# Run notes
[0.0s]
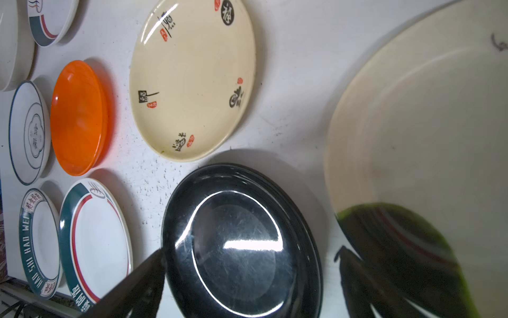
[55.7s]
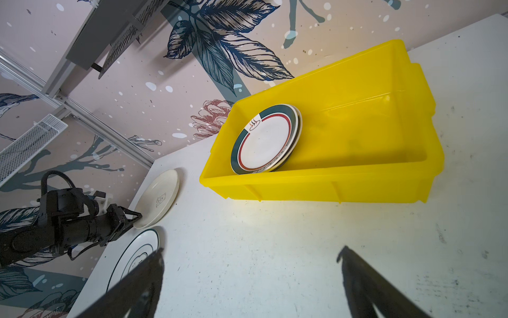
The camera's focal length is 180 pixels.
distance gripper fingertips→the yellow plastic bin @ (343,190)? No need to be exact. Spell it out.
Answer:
twenty centimetres
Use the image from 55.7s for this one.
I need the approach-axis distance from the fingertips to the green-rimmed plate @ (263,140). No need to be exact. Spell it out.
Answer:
thirty-one centimetres
